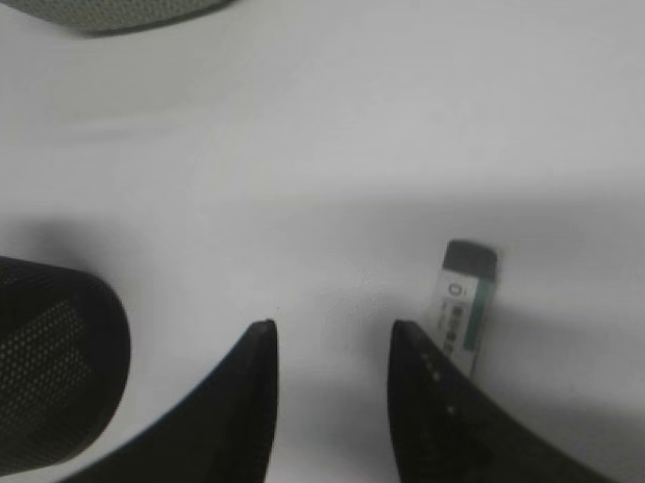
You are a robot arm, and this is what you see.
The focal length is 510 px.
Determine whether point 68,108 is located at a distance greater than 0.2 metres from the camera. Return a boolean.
true
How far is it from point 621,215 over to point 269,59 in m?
0.143 metres
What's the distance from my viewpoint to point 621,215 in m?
0.152 metres
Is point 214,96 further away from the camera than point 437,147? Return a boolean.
true
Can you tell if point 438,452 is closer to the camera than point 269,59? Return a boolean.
true
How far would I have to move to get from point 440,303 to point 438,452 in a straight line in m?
0.085 metres
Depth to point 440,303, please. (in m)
0.159 metres
